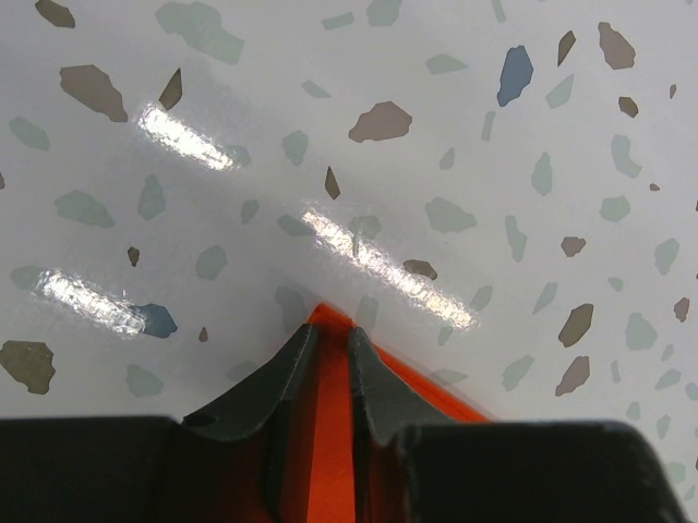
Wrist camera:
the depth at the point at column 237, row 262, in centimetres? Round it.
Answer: 14 centimetres
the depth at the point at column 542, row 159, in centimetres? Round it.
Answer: 16 centimetres
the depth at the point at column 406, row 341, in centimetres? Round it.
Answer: 16 centimetres
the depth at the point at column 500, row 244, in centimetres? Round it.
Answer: 16 centimetres
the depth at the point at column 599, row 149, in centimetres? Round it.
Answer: 17 centimetres
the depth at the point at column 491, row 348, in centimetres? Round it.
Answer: 17 centimetres
